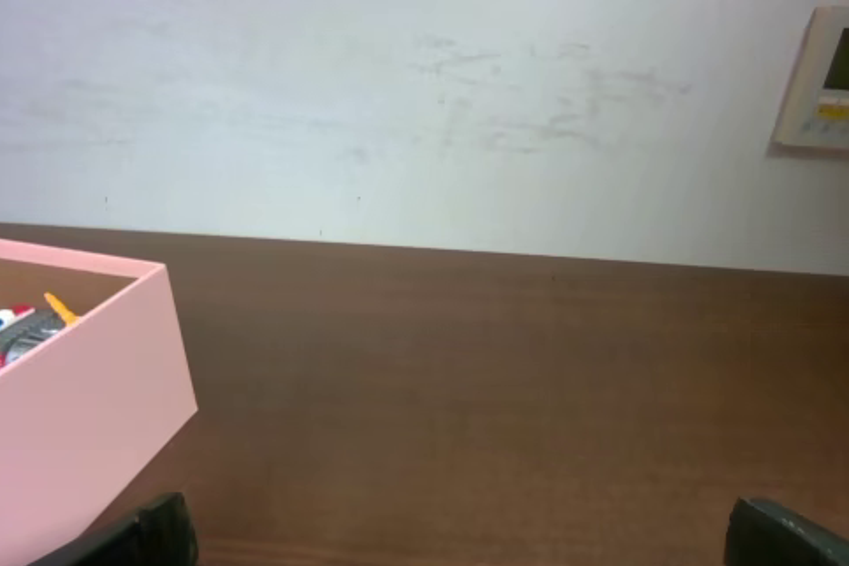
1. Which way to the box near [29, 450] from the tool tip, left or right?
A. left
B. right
A
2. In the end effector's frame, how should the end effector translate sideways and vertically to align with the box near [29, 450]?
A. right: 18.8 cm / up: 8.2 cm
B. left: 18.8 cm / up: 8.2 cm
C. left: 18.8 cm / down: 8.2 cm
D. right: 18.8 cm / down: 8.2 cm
C
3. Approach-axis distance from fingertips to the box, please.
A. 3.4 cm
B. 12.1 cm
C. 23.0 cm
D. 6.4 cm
B
